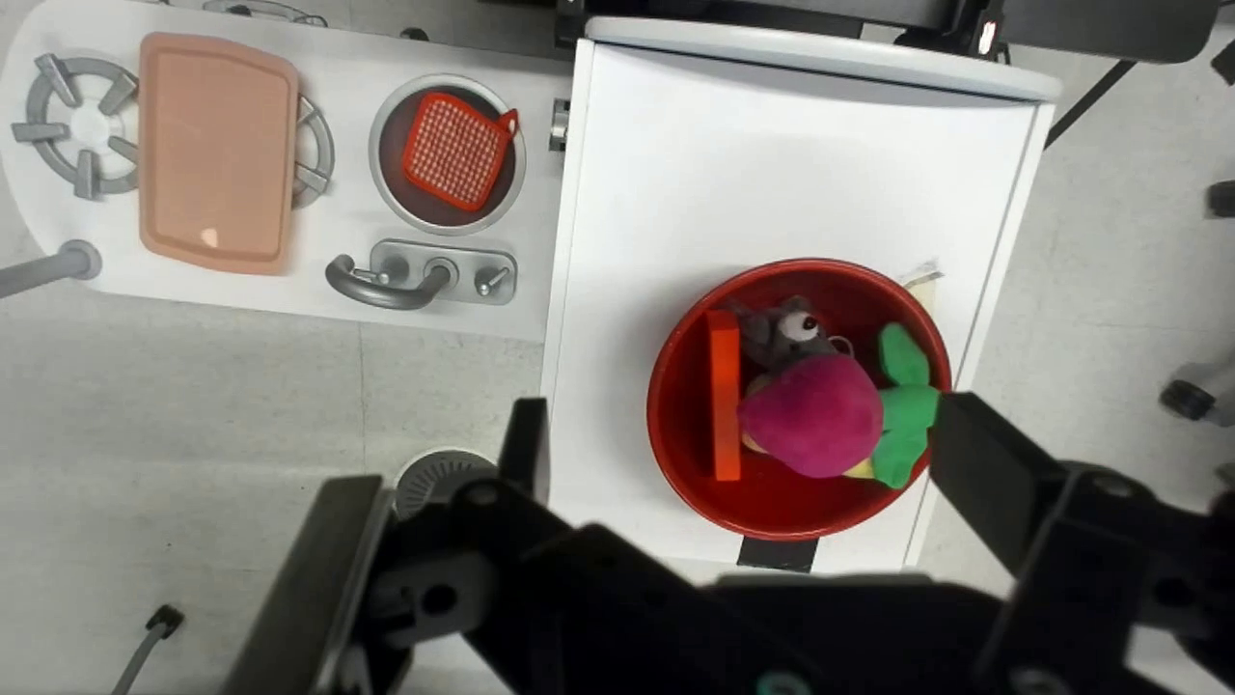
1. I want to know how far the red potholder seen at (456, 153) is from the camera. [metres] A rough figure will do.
Roughly 0.77 m from the viewpoint.
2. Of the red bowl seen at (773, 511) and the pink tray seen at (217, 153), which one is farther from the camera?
Looks like the pink tray.
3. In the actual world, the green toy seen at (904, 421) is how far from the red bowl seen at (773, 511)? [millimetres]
It's about 92 mm.
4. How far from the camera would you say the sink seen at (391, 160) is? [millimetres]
It's about 765 mm away.
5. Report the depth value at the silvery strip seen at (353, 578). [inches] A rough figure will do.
Maybe 4 in.
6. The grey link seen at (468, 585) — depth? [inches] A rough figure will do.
I'd estimate 4 in.
